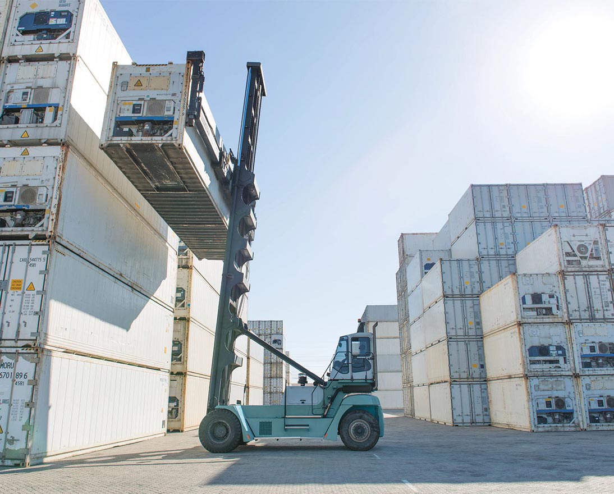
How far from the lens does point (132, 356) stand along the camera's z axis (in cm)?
1398

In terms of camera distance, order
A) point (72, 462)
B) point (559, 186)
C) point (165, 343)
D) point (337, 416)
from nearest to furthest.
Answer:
point (72, 462), point (337, 416), point (165, 343), point (559, 186)

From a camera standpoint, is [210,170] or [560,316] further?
[560,316]

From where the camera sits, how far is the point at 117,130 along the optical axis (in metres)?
10.9

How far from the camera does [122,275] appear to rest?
1314 cm

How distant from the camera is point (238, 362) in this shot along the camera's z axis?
44.3 feet

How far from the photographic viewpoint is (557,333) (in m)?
17.6

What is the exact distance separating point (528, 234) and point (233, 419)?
53.8 feet

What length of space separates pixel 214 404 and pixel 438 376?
14065 millimetres

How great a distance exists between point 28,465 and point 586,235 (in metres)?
18.7

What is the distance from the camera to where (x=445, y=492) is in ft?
21.9

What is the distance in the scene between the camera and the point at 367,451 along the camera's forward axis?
12.0 meters

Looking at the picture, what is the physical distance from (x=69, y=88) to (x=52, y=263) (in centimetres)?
411

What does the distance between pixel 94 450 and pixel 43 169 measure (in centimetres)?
681

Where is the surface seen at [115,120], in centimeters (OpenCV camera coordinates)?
(-433, -287, 1092)

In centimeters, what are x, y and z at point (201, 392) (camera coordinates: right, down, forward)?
(-466, 643, 2133)

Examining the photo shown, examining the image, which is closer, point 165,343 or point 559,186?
point 165,343

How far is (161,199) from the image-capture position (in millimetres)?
13211

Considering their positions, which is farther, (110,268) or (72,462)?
(110,268)

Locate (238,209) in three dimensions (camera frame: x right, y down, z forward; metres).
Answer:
(-1.97, -1.08, 13.89)

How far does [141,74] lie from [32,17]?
10.0ft

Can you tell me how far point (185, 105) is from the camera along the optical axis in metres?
11.0

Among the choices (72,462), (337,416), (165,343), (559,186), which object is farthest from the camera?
(559,186)
